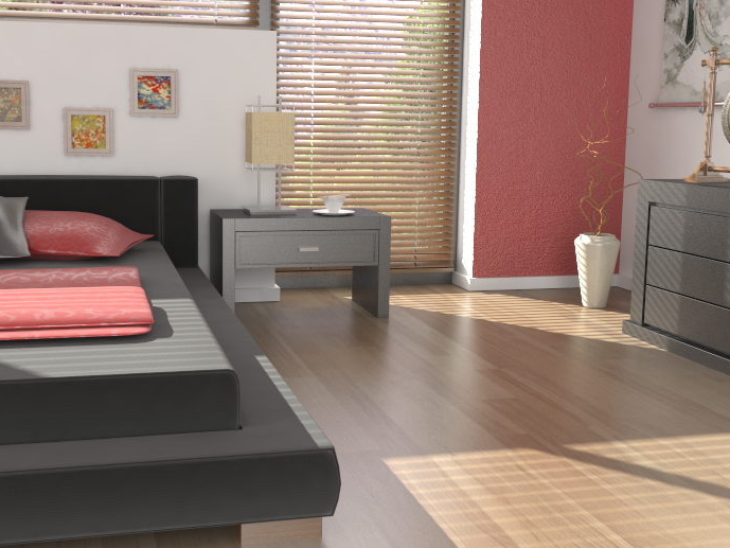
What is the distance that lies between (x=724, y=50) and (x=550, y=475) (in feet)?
8.18

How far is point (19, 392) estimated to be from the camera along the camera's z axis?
177 cm

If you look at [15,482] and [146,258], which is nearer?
[15,482]

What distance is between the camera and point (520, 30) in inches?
177

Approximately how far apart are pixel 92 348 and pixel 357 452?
0.71 m

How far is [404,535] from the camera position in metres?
1.87

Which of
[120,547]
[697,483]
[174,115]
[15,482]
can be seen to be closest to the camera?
[15,482]

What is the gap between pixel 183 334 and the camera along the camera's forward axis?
7.16ft

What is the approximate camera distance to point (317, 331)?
366 cm

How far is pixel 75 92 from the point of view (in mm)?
3868

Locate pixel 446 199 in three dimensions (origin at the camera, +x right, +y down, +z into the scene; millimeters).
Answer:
(408, -373, 4726)

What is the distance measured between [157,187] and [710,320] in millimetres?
2176

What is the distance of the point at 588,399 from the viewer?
2845 mm

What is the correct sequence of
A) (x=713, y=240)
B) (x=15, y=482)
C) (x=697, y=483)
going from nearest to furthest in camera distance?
1. (x=15, y=482)
2. (x=697, y=483)
3. (x=713, y=240)

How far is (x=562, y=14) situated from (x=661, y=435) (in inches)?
103

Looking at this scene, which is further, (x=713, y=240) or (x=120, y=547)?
(x=713, y=240)

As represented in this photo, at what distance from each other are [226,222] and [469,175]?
1434 mm

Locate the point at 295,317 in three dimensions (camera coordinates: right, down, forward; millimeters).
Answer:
(-291, 180, 3903)

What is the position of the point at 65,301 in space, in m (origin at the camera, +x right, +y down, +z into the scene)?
(-0.74, 0.07, 2.28)

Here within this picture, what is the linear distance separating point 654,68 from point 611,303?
1141 millimetres

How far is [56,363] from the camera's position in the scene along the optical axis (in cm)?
190

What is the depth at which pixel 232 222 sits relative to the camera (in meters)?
3.70

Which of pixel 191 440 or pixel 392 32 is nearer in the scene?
pixel 191 440
